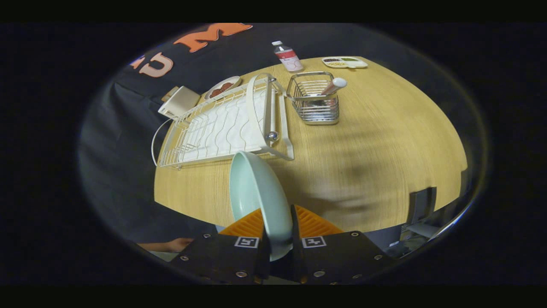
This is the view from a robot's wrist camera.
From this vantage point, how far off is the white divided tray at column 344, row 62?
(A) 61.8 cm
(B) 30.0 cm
(B) 30.0 cm
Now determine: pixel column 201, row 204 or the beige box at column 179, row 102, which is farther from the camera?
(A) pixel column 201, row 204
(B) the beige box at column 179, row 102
(B) the beige box at column 179, row 102
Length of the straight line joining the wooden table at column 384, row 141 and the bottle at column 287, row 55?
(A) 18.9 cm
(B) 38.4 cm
(B) 38.4 cm
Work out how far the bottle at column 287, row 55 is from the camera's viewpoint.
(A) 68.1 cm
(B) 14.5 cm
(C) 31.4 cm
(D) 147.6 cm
(C) 31.4 cm
